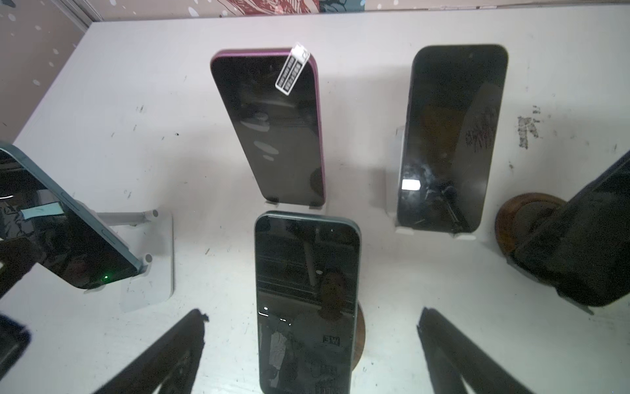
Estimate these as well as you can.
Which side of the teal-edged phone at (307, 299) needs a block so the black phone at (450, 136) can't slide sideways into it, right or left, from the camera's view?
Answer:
right
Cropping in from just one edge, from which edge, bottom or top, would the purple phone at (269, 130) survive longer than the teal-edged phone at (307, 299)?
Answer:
bottom
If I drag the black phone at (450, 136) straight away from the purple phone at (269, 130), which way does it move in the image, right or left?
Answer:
right
